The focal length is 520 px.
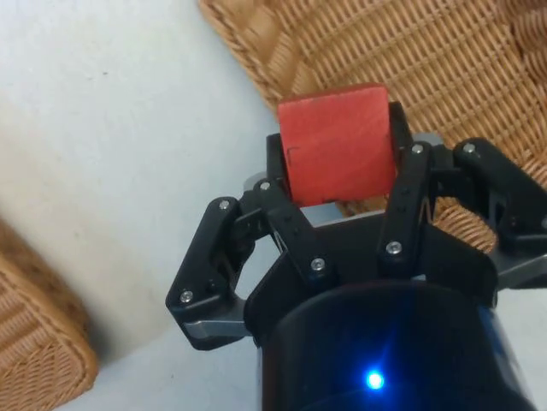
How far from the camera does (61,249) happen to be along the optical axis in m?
0.459

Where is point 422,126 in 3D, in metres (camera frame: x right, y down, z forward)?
(0.107, -0.064, 0.380)

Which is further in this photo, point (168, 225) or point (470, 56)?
point (168, 225)

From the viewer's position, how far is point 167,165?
1.382 ft

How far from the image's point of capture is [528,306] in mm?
461

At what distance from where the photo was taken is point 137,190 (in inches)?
17.01

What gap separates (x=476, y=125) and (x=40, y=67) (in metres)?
0.325

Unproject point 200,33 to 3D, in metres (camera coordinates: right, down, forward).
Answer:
(-0.054, -0.130, 0.376)

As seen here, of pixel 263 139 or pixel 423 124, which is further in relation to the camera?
pixel 263 139

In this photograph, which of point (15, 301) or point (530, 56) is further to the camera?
point (15, 301)

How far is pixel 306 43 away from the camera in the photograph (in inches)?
14.26

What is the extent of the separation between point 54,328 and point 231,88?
23.4 cm

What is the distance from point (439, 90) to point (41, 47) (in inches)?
11.46

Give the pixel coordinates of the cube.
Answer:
(338, 142)

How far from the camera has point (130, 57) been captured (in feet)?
1.265

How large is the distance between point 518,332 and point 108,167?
1.269 feet

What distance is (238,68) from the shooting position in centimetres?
38.5

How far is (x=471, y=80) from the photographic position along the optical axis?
369mm
